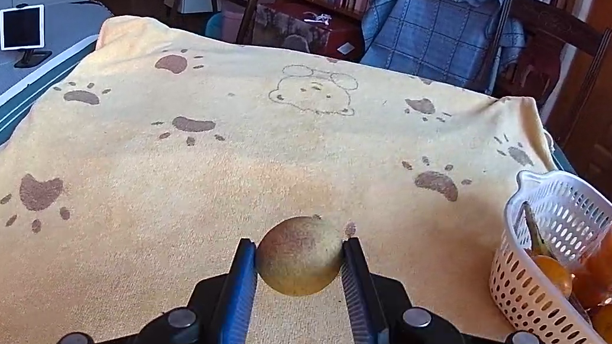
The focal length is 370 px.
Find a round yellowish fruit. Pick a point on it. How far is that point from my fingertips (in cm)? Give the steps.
Where the fingertips would meet: at (298, 251), depth ≈ 13.1 cm
Round yellowish fruit: at (298, 264), depth ≈ 11.1 cm
Forward = object depth − fingertip depth = 11.1 − 13.1 = -2.0 cm
Right of the fingertips ≈ 0.0 cm
Down from the fingertips ≈ -0.1 cm
Straight-line distance = √(forward² + right² + down²) = √((-2.0)² + 0.0² + (-0.1)²) = 2.0 cm
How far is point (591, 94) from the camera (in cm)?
115.9
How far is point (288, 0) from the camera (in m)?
2.104
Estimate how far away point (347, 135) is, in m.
0.375
